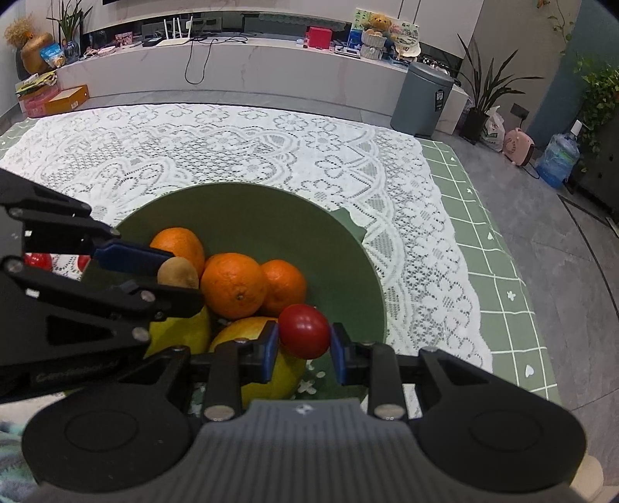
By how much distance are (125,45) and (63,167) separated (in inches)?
71.99

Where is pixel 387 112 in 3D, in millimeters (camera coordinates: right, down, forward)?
(486, -875, 1509)

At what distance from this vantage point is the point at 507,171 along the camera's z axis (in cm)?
145.4

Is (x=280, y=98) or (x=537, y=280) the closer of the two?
(x=537, y=280)

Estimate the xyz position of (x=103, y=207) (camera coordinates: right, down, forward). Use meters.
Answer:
(-0.244, -0.064, 0.287)

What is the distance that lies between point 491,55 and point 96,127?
81.67 inches

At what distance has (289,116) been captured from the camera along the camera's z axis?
0.471 metres

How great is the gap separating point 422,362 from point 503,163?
6.722 feet

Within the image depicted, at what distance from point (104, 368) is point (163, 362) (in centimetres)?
2.2

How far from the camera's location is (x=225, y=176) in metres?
0.346

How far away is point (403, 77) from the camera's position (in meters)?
1.324

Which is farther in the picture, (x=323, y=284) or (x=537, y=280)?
(x=537, y=280)

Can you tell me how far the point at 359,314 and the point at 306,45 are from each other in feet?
5.569

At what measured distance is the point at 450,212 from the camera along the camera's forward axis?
37.2 cm

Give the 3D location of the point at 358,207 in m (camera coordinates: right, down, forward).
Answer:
(0.064, -0.063, 0.343)

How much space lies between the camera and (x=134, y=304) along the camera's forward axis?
0.101 m

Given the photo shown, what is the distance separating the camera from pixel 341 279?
210mm

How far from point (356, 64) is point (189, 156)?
1.386m

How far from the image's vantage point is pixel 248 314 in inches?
7.41

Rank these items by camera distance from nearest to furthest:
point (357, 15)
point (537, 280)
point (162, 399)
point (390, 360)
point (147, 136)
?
point (162, 399), point (390, 360), point (147, 136), point (537, 280), point (357, 15)

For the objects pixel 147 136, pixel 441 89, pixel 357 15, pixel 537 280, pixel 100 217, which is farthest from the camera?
pixel 357 15

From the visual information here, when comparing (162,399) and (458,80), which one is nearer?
(162,399)

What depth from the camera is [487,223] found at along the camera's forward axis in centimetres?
37.9
